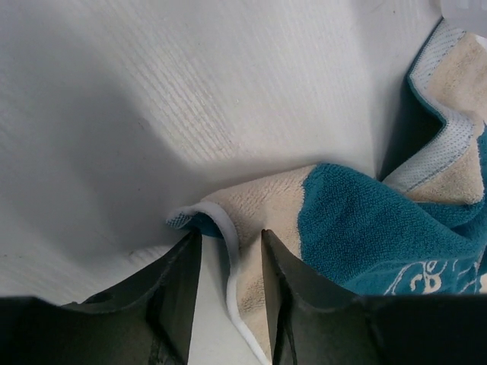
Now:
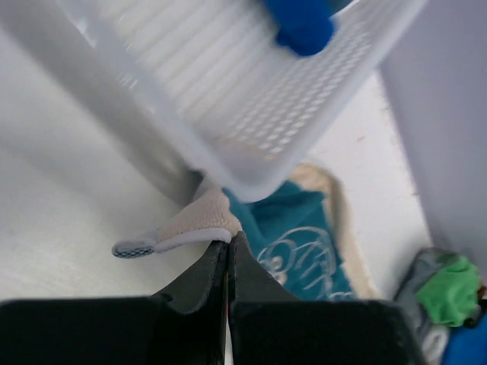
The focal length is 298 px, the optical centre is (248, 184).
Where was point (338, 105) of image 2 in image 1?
out of view
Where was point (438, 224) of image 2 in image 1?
out of view
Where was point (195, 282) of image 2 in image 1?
on the gripper
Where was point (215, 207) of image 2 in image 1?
moved
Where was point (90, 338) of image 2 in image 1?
on the gripper
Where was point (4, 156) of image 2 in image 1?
out of view
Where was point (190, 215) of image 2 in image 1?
moved
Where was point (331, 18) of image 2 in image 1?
out of view
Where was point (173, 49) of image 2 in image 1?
out of view
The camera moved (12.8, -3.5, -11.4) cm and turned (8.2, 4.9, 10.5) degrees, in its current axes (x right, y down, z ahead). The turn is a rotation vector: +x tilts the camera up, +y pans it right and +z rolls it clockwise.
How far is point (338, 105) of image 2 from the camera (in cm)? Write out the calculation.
Same point in image 1: out of view, so can't triangulate
Depth ≈ 26.3 cm
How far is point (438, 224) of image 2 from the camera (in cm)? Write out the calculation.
Same point in image 1: out of view, so can't triangulate
Depth ≈ 69.3 cm
